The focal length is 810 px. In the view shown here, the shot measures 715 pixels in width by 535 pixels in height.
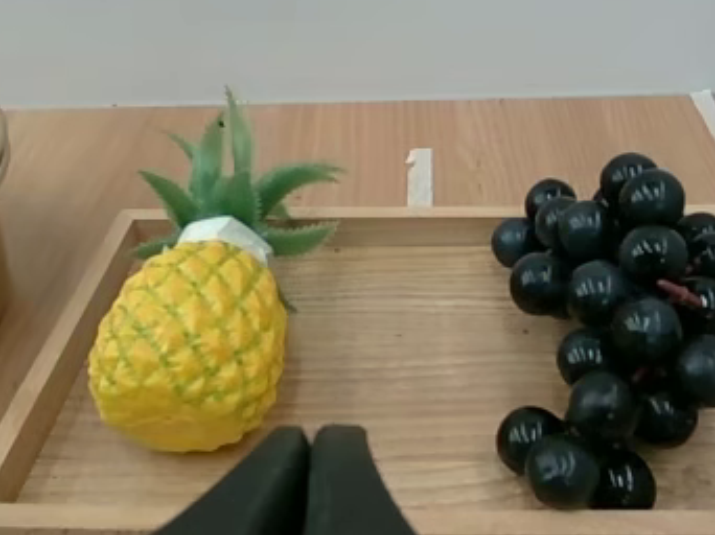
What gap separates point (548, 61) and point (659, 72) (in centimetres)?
6.5

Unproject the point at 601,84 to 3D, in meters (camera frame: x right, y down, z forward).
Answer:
(0.143, -0.108, 0.465)

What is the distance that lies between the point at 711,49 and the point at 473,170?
16.5cm

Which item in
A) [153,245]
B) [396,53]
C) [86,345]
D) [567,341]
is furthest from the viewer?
[396,53]

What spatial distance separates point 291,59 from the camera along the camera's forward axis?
0.471 m

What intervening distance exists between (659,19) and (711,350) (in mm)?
280

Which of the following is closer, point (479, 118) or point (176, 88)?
point (479, 118)

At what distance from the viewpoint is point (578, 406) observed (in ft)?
0.741

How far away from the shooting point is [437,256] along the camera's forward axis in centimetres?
34.2

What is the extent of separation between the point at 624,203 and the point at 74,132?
335mm

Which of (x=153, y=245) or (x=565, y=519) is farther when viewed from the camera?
(x=153, y=245)

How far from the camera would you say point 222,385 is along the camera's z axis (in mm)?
236

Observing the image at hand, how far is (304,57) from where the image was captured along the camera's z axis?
470 millimetres

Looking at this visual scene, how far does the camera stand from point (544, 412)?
24.4 cm

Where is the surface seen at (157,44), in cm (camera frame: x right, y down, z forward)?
(-11.5, -12.9, 47.3)

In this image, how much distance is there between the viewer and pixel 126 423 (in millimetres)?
246

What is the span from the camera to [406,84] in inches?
18.73
